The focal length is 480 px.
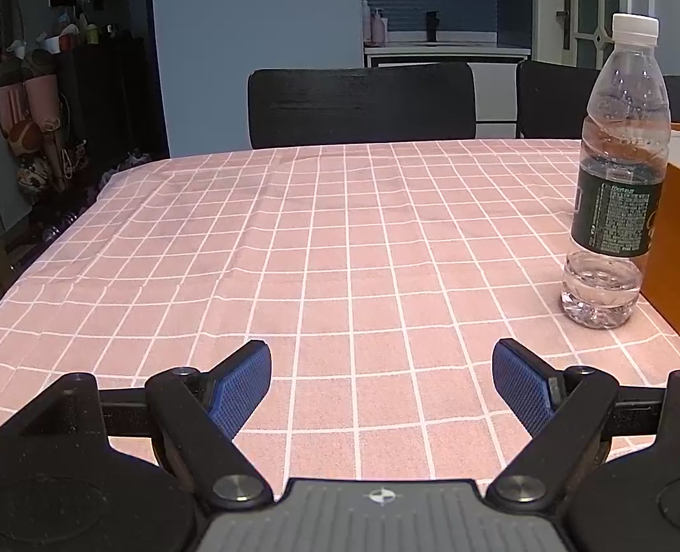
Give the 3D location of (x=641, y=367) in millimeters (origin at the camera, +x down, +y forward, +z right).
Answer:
(65, 272, 197)

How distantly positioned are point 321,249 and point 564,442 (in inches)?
15.52

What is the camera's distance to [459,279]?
0.391 meters

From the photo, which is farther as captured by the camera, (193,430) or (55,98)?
(55,98)

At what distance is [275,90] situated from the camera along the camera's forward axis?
0.791 metres

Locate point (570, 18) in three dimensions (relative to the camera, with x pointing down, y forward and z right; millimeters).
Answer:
(-1097, 1687, 979)

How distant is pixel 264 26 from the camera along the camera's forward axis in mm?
1801

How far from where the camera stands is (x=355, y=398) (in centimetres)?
28.4

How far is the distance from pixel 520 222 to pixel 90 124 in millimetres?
3012

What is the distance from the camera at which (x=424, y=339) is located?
0.329m

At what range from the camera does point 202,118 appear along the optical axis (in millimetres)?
2001

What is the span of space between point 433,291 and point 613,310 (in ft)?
0.462

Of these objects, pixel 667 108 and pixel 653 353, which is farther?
pixel 653 353

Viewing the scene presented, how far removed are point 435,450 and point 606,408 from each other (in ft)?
0.592

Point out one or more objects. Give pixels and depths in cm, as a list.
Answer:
- pink checked bench (315, 242): 47.2 cm

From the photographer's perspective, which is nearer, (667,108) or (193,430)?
(193,430)

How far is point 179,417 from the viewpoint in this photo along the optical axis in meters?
0.082

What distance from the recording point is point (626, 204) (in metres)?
0.260
